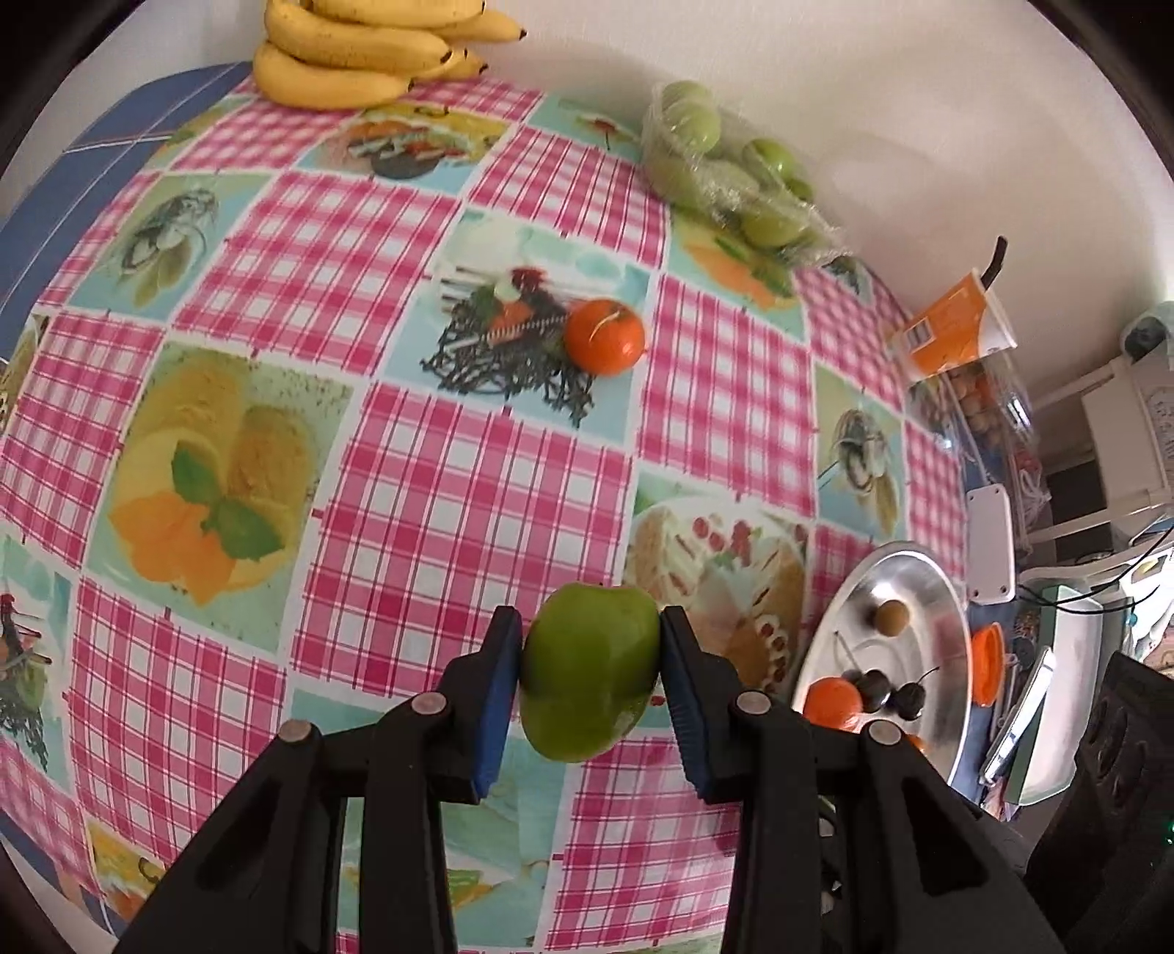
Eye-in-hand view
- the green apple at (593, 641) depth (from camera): 11 cm
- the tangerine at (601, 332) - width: 4 cm
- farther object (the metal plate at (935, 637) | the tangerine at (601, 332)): The metal plate
